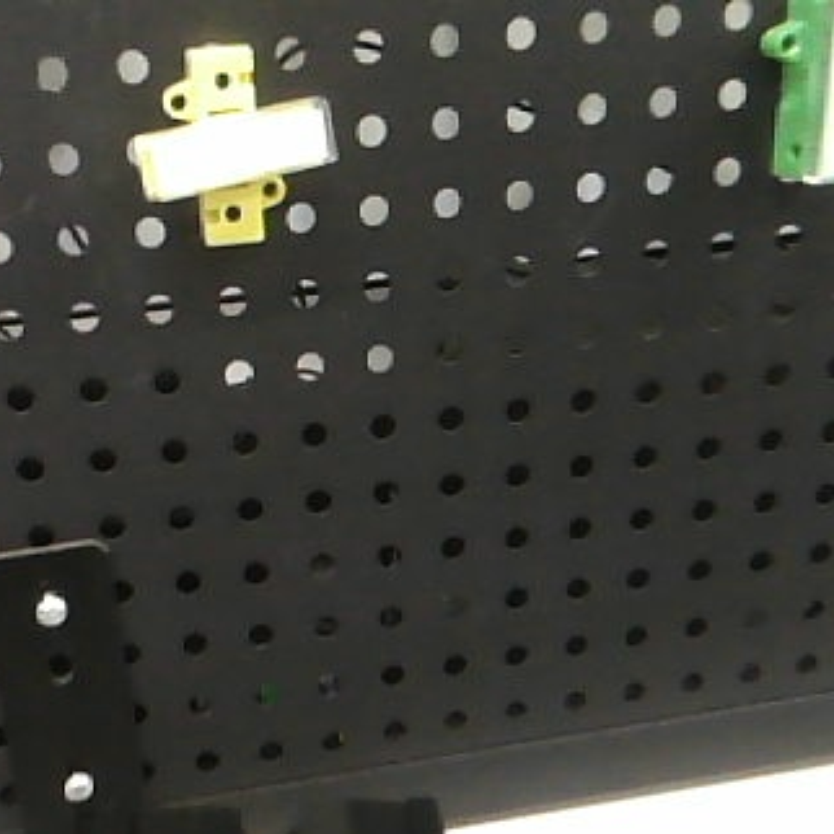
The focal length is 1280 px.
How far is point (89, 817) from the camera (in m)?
0.306
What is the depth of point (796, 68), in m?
0.267
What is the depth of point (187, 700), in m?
0.304
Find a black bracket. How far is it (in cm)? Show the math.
Location: (47, 602)
Edges: (5, 728), (133, 705)
Size in the image = sqrt((133 - 5)**2 + (728 - 705)**2) = 130 px
True size ~ 2.9 cm
Distance from the camera = focal length * true size / size in the image = 1280 * 2.9 / 130 = 28.6 cm
